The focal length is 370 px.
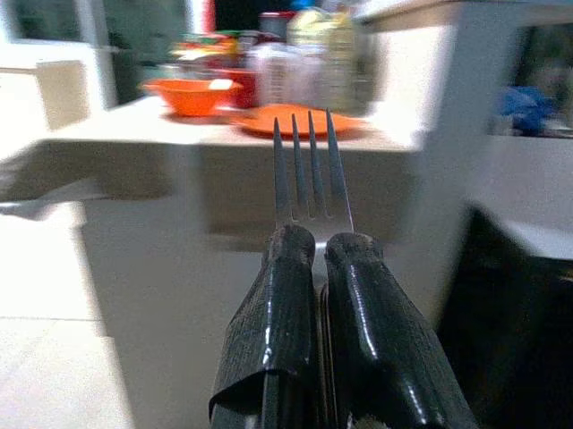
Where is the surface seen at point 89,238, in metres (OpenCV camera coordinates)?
(-0.334, 0.041, 0.601)

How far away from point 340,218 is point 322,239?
0.011 metres

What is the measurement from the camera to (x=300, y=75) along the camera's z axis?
31.33 inches

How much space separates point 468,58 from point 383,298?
20.19 inches

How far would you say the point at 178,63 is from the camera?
34.96 inches

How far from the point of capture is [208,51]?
87.1cm

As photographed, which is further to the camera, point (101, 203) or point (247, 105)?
point (247, 105)

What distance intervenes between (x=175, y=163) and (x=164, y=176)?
2.8cm

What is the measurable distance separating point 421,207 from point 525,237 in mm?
148

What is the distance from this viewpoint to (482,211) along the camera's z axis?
1.842 feet

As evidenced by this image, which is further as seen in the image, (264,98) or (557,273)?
(264,98)

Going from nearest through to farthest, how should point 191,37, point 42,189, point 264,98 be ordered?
point 42,189, point 264,98, point 191,37

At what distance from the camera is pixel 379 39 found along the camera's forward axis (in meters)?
0.794

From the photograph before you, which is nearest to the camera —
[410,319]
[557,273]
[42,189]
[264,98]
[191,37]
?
[410,319]

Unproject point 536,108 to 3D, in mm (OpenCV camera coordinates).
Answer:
(761, -326, 1106)

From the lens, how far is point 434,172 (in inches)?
21.52

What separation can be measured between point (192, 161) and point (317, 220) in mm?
452

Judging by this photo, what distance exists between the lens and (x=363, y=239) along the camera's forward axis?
90 millimetres

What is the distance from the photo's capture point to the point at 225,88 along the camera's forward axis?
2.318 feet

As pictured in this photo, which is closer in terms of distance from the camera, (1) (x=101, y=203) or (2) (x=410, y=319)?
(2) (x=410, y=319)

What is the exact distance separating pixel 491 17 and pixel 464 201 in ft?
0.853

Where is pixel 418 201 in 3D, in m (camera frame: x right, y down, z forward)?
(0.202, -0.020, 0.569)

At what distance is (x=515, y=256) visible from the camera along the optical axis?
0.488 m
